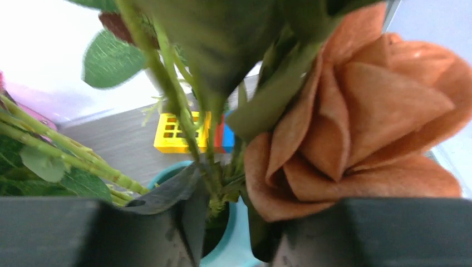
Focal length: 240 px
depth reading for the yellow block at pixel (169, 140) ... 39.6 centimetres.
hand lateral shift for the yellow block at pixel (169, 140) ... 10.9 centimetres to the left.
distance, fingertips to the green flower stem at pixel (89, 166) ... 7.8 centimetres.
